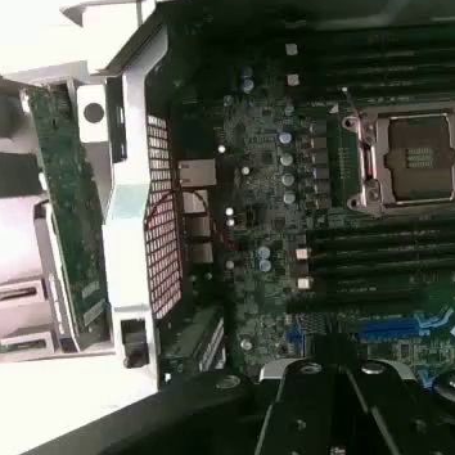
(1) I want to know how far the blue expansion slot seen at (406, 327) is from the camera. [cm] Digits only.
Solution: 35.3
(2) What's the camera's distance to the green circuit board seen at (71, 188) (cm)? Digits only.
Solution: 31.2
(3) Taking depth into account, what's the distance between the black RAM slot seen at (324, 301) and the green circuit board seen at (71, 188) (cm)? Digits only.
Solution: 18.2
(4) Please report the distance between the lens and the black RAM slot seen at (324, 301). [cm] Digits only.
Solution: 35.3
